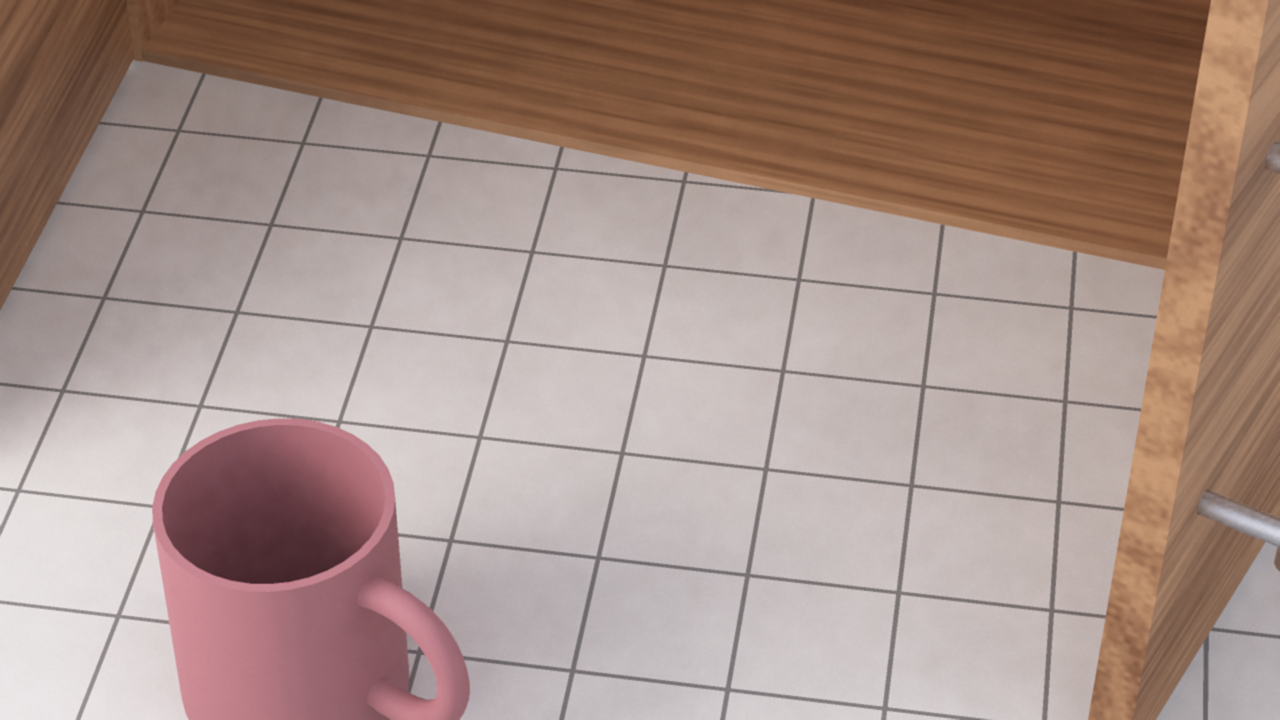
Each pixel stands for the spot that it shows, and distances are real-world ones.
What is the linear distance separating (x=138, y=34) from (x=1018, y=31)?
1.178ft

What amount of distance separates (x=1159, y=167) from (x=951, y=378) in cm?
14.5

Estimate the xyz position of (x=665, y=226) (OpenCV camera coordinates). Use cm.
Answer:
(1.0, -5.1, 107.5)

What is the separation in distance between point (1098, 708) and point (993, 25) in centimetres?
38.4

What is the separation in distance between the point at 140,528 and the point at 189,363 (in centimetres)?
8.3

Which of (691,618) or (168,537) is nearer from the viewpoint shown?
(168,537)

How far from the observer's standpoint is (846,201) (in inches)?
42.67

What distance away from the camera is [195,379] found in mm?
1012

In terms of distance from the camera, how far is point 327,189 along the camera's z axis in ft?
3.579

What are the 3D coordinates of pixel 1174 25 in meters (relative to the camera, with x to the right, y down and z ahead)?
(0.220, -0.138, 1.162)

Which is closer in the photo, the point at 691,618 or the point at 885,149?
the point at 691,618

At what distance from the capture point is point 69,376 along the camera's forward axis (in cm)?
101.3

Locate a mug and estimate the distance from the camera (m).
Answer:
(306,628), 0.839 m

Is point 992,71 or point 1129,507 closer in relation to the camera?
point 1129,507

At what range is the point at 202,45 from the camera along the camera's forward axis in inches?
45.26

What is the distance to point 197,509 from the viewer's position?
2.893 ft

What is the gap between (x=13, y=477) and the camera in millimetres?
975

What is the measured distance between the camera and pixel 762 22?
1162 millimetres
